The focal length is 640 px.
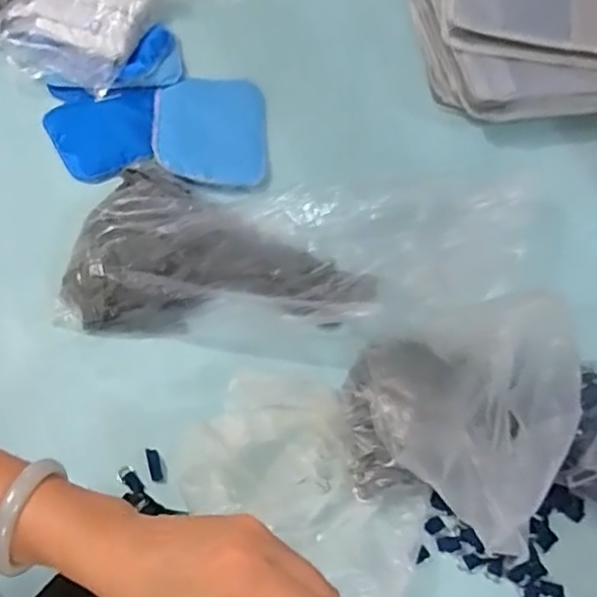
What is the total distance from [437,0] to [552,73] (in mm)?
178

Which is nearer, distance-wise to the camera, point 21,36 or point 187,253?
point 187,253

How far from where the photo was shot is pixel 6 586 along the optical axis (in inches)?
20.60

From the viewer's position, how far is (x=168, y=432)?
646 millimetres

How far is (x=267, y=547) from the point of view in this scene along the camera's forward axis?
28.0cm

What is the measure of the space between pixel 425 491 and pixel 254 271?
28.9 cm

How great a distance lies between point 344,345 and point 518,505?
0.898 feet

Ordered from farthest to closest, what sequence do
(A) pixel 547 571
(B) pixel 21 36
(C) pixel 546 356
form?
(B) pixel 21 36, (A) pixel 547 571, (C) pixel 546 356

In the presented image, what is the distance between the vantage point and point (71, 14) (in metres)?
0.877

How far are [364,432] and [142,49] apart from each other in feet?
1.975

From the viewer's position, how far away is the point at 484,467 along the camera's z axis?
1.642ft

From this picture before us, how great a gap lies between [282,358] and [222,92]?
0.395 meters

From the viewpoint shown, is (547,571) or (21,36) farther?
(21,36)

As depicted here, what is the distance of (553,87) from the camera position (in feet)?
3.052

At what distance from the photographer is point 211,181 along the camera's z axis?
0.814 m

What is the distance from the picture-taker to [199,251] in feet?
2.343

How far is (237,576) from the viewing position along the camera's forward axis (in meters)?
0.266

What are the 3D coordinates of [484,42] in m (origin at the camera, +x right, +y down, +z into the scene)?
(0.216, -0.319, 0.920)

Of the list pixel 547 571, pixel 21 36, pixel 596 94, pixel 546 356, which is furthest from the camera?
pixel 596 94

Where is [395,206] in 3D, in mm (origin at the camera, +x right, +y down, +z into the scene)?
(100, -104, 814)

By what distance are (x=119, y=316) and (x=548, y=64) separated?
62.8 cm

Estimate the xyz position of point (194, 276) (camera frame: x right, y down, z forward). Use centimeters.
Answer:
(-12.3, -2.3, 71.5)

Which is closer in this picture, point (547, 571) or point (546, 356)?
point (546, 356)
